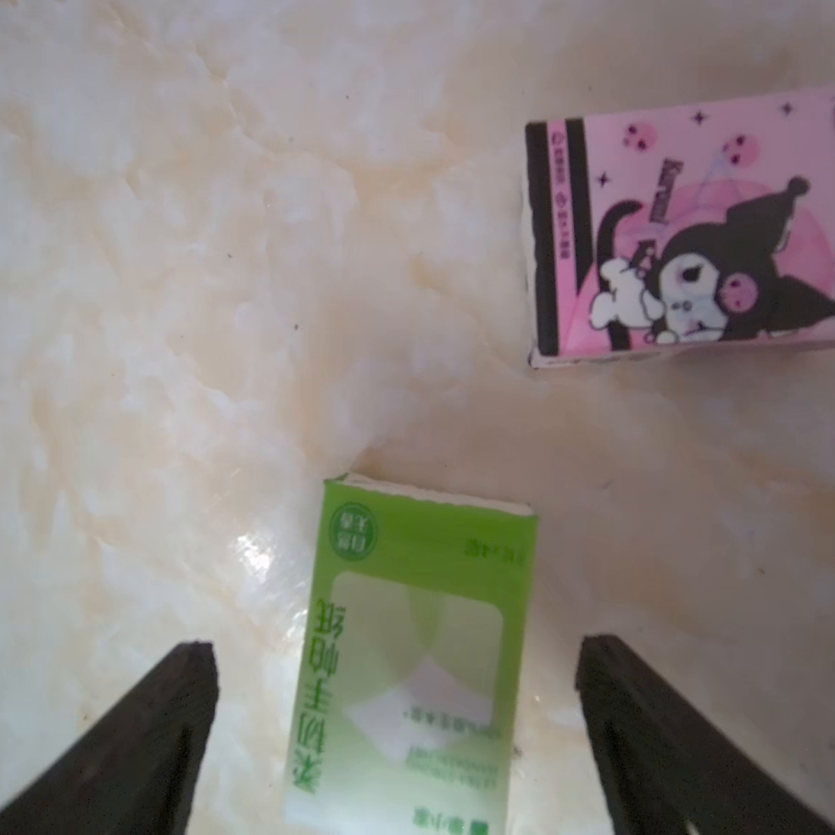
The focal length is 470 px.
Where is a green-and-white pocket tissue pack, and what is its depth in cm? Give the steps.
Position in the image: (412, 652)
Edge pixels: (302, 649), (518, 672)
Apparent size = sqrt((518 - 302)^2 + (672 - 649)^2) = 217 px
Real size: about 4.9 cm
Distance from the camera = focal length * real size / apparent size = 470 * 4.9 / 217 = 10.6 cm
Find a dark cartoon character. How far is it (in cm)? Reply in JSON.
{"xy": [708, 231], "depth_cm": 10.2}
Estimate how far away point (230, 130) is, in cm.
15.5
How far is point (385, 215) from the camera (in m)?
0.144
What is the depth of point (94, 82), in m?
0.167
